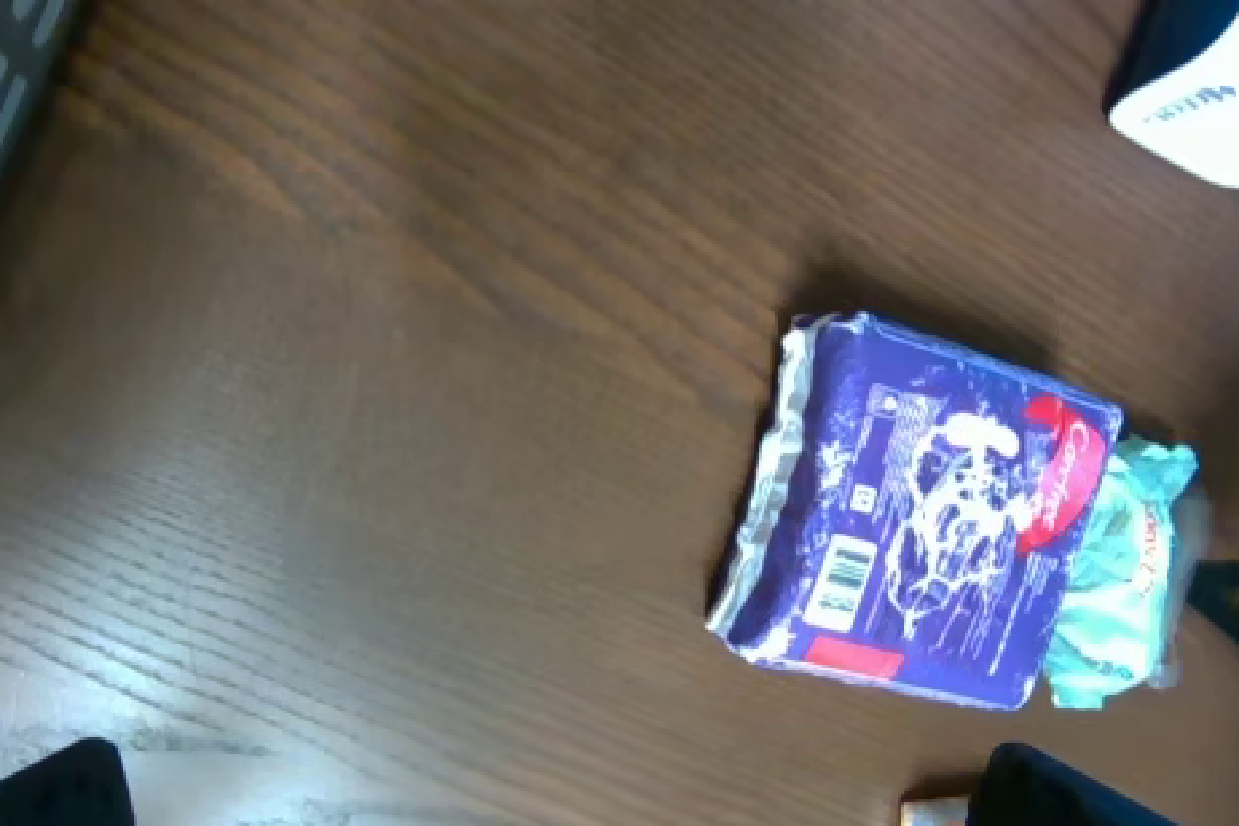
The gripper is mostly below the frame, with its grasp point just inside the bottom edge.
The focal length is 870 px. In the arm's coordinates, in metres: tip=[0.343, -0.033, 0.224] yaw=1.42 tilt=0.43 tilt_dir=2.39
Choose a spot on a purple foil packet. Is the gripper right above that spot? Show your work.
Purple foil packet: pixel (929, 470)
Where the gripper would land: (381, 511)
Offset right in the picture ≈ 0.182 m
Offset up in the picture ≈ 0.019 m
Picture right, in the arm's axes = (cos(yaw), sin(yaw)) = (cos(1.42), sin(1.42)) = (0.150, 0.989)
Picture up, in the arm's axes = (-sin(yaw), cos(yaw)) = (-0.989, 0.150)
Move = offset right × picture right + offset up × picture up = 0.182 × (0.150, 0.989) + 0.019 × (-0.989, 0.150) = (0.009, 0.183) m
New position = tip + move = (0.343, -0.033) + (0.009, 0.183) = (0.352, 0.150) m
Length of the move = √(0.009² + 0.183²) = 0.183 m
Lined up (within 0.02 m)? 0.183 ≥ 0.02, so no
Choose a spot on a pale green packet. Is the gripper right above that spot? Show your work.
Pale green packet: pixel (1133, 567)
Where the gripper would land: (381, 511)
Offset right in the picture ≈ 0.295 m
Offset up in the picture ≈ -0.024 m
Picture right, in the arm's axes = (cos(yaw), sin(yaw)) = (cos(1.42), sin(1.42)) = (0.150, 0.989)
Picture up, in the arm's axes = (-sin(yaw), cos(yaw)) = (-0.989, 0.150)
Move = offset right × picture right + offset up × picture up = 0.295 × (0.150, 0.989) + (-0.024) × (-0.989, 0.150) = (0.068, 0.288) m
New position = tip + move = (0.343, -0.033) + (0.068, 0.288) = (0.411, 0.255) m
Length of the move = √(0.068² + 0.288²) = 0.296 m
Lined up (within 0.02 m)? 0.296 ≥ 0.02, so no
